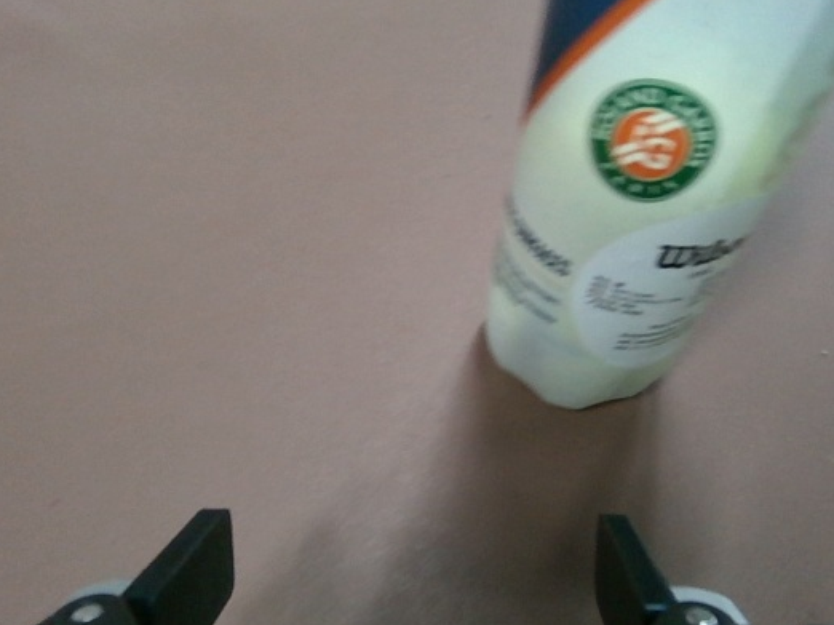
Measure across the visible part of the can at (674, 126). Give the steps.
True size ≈ 6.2 cm
Endpoints: (540, 44), (770, 185)
Size in pixels = sqrt((770 - 540)^2 + (185 - 44)^2) = 270 px
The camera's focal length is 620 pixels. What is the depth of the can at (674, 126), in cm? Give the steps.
Distance from the camera = focal length * true size / size in pixels = 620 * 6.2 / 270 = 14.2 cm
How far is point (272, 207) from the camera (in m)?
0.273
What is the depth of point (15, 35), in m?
0.331
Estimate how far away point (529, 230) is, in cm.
17.3
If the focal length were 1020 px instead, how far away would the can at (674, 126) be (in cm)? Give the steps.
Distance from the camera = focal length * true size / size in pixels = 1020 * 6.2 / 270 = 23.4 cm
